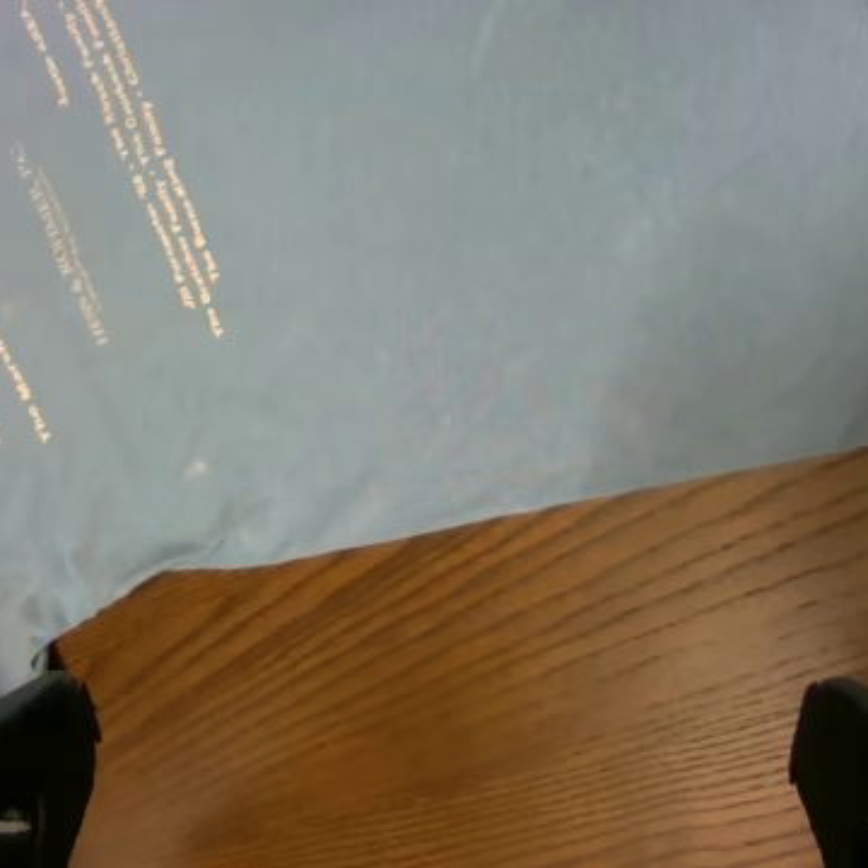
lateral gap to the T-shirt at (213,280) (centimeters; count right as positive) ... -9.4
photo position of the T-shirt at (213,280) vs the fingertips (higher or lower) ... higher
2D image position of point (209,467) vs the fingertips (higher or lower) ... higher
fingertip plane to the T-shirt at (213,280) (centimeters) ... 23.7
